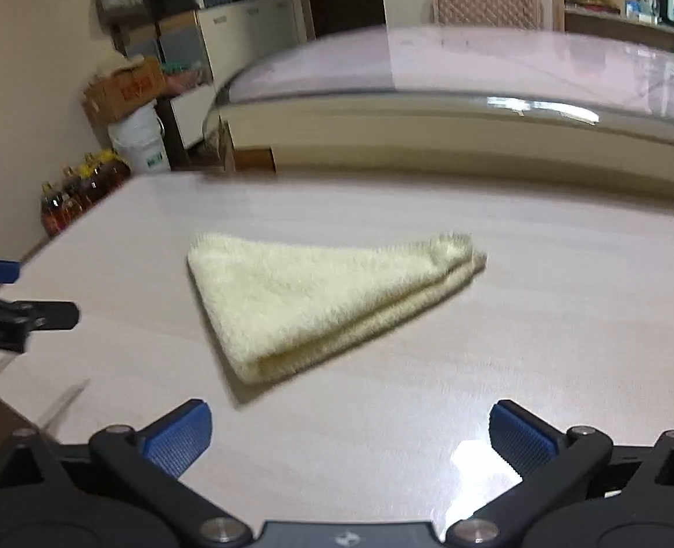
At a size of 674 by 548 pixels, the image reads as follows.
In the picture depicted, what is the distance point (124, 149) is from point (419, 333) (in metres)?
2.337

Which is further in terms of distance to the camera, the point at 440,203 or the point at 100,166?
the point at 100,166

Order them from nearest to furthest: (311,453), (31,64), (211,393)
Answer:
(311,453) → (211,393) → (31,64)

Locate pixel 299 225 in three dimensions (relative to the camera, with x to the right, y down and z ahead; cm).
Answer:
(-3.7, -4.7, 42.2)

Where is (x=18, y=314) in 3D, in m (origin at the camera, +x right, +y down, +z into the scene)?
(-0.185, 0.020, 0.200)

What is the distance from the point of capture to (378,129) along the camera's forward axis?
468 mm

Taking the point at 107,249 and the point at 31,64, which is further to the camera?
the point at 31,64

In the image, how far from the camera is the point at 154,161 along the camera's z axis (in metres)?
2.269

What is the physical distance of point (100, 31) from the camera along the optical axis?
1.957 m

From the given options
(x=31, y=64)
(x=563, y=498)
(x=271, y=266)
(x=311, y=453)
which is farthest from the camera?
(x=31, y=64)

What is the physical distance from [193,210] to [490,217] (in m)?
0.332

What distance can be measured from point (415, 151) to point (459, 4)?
1406 mm

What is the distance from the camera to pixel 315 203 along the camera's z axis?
45.6 cm

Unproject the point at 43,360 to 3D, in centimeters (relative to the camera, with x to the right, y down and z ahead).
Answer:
(-26.4, 7.3, 31.7)

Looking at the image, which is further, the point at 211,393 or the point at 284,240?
the point at 284,240

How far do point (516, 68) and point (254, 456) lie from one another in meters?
0.548

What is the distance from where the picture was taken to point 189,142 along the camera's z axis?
247.3cm

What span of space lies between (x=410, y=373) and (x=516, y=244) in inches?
6.46

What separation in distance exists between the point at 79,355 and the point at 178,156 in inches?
94.64

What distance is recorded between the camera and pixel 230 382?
0.273 meters

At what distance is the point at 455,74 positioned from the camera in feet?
1.591

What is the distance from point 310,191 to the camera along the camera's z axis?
482mm

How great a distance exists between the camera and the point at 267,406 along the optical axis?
0.834 feet
